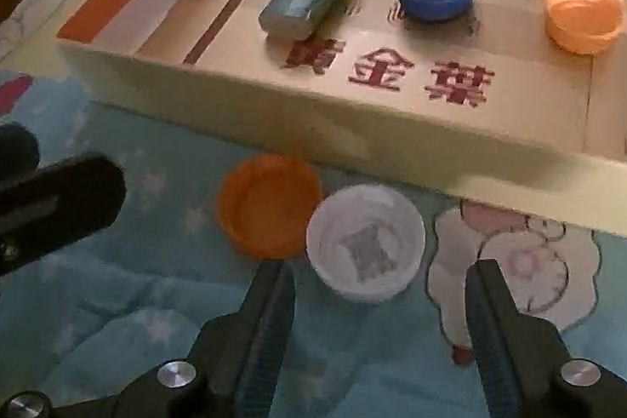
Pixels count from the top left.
Would the white cap seen at (366,242) have to move leftward in the image to sit directly above or below the orange cap seen at (270,206)? -> Yes.
From the camera's viewpoint, should the white cap seen at (366,242) be moved left or right to close the sideways gap to the orange cap seen at (270,206)? -> Left.
Would the right arm have the shorter reach to the tray seen at (564,193), if arms stood at the photo's left and right edges? -> Yes.
